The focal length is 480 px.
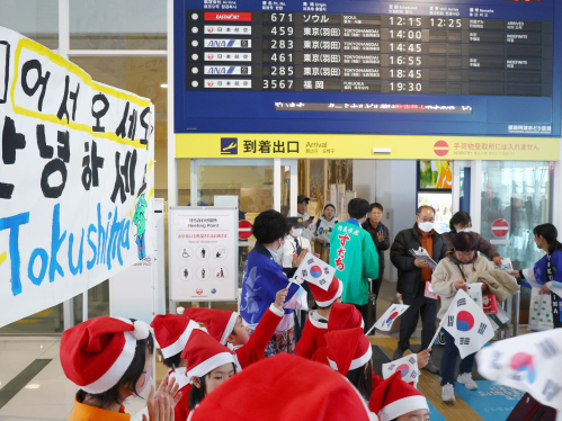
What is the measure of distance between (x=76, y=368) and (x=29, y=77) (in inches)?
42.1

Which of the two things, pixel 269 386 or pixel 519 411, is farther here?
pixel 519 411

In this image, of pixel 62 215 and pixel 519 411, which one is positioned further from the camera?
pixel 519 411

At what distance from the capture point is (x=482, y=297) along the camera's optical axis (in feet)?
13.7

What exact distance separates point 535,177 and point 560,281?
6.56ft

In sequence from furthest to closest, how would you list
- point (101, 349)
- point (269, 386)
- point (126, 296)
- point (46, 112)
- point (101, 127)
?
point (126, 296) > point (101, 127) > point (46, 112) > point (101, 349) > point (269, 386)

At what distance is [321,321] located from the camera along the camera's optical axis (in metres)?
2.60

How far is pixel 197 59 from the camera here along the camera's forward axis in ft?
16.1

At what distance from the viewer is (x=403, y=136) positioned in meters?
5.21

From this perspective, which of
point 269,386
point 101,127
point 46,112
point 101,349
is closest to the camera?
point 269,386

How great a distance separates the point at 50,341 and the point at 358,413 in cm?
562

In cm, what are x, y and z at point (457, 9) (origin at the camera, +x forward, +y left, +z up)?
(517, -187, 213)

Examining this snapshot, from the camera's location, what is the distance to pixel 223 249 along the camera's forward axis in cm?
490

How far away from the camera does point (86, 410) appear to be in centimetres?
139

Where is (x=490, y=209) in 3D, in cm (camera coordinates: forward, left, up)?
(561, -238, 1)

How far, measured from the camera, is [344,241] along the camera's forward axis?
15.7ft

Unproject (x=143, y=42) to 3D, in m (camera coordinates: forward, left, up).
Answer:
(5.33, 1.54, 1.88)

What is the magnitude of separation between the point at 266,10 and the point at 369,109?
148 centimetres

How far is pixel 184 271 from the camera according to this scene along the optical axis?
16.0 ft

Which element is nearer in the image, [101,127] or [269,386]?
[269,386]

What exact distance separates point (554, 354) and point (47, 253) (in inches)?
66.4

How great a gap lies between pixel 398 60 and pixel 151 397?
4.51 metres

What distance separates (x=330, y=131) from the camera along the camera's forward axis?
5.11 metres
